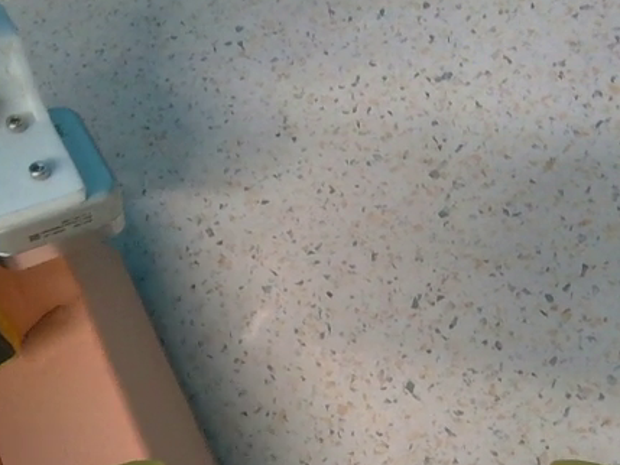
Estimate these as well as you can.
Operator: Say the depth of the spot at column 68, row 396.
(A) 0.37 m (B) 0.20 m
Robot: B
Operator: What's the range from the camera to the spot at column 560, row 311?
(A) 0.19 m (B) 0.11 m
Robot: A
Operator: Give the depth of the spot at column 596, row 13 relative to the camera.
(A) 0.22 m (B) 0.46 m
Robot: A
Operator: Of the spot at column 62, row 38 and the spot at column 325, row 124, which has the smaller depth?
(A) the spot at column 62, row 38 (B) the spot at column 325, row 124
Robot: B
